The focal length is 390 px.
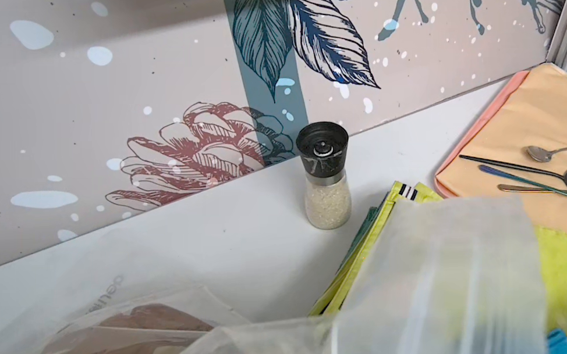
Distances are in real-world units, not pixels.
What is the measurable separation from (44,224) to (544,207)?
26.96 inches

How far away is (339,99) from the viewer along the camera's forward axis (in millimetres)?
658

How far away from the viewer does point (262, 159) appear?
26.45 inches

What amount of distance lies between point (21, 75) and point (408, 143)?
0.51 metres

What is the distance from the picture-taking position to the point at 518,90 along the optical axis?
0.66 metres

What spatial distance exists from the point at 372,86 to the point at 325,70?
0.326ft

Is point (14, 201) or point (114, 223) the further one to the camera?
point (114, 223)

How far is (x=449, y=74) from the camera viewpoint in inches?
27.96

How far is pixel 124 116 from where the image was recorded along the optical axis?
22.18 inches

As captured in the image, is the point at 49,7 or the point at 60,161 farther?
the point at 60,161

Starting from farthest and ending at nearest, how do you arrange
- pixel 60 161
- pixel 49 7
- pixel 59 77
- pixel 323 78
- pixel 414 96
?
pixel 414 96
pixel 323 78
pixel 60 161
pixel 59 77
pixel 49 7

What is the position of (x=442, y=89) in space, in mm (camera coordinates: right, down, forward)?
(315, -163, 721)

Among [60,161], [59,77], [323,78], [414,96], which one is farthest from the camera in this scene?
[414,96]

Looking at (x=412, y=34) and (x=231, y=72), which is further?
(x=412, y=34)

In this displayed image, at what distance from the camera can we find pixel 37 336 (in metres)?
0.51

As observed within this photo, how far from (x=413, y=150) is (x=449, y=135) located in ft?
0.25

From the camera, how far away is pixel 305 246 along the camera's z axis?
524mm

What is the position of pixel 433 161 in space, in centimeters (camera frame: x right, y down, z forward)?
(24.1, -2.3, 58.9)

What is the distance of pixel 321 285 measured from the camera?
1.584 ft

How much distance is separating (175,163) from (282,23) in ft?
0.81

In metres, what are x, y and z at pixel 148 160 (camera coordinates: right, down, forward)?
(-0.181, -0.023, 0.608)

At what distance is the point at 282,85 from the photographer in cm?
61.1

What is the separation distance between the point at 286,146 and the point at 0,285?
1.304 feet
